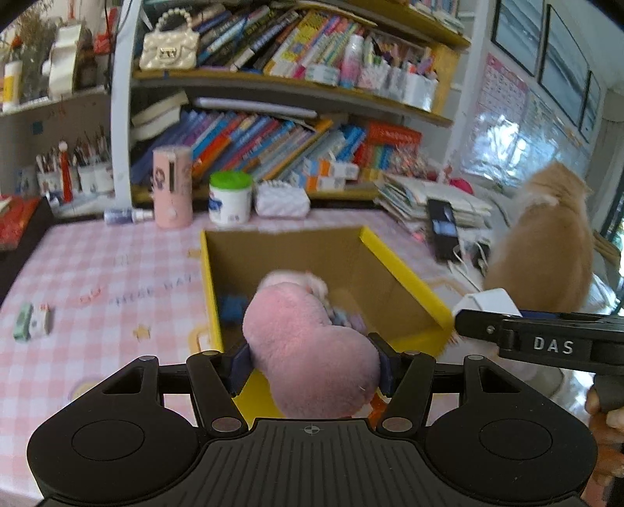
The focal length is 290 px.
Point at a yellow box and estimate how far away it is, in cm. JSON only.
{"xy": [367, 279], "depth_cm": 43.0}
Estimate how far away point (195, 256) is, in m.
0.49
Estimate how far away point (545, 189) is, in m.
0.44
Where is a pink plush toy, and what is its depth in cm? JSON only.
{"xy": [321, 368], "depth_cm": 10.8}
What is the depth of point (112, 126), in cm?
43.9
